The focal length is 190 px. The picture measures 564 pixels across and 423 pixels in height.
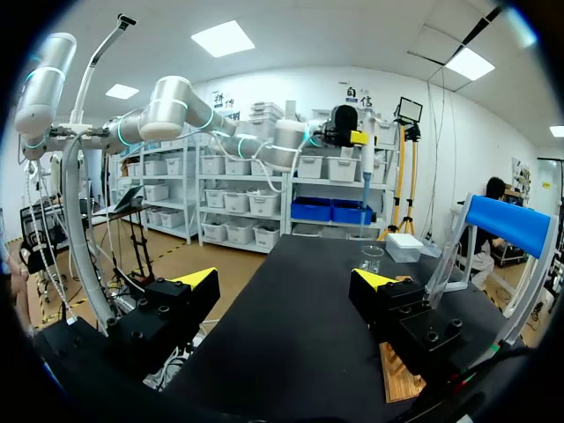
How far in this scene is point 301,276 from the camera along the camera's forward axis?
0.480 metres

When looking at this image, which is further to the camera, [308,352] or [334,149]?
[334,149]

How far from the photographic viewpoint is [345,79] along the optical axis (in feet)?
6.706

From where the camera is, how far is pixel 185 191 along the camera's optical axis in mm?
2215

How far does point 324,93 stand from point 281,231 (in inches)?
74.33

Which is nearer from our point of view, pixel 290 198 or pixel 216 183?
pixel 290 198

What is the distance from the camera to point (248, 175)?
2.038 metres

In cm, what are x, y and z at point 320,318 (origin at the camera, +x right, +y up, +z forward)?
(6.8, -22.4, 31.6)

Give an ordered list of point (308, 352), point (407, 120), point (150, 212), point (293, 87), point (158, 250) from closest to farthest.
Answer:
point (308, 352) < point (407, 120) < point (158, 250) < point (293, 87) < point (150, 212)

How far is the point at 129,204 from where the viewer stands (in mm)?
1118

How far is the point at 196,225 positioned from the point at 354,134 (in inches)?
107.01

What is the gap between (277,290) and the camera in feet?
1.347

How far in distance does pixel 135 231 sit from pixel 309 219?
3.046 metres

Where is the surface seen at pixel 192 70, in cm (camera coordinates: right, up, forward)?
(-146.0, 212.4, 205.6)

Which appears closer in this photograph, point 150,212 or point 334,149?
point 334,149

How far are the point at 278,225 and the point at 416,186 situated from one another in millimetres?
1944

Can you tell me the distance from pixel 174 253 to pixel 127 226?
1.892 metres

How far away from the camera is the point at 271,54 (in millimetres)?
1864

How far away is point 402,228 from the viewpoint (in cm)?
208.5

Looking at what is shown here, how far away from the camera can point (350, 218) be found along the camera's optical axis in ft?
5.940

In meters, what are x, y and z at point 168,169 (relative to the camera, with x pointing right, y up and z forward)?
(-1.683, 0.520, 2.260)

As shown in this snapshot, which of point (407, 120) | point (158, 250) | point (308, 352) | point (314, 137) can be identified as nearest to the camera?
point (308, 352)

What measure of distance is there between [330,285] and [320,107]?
92.66 inches
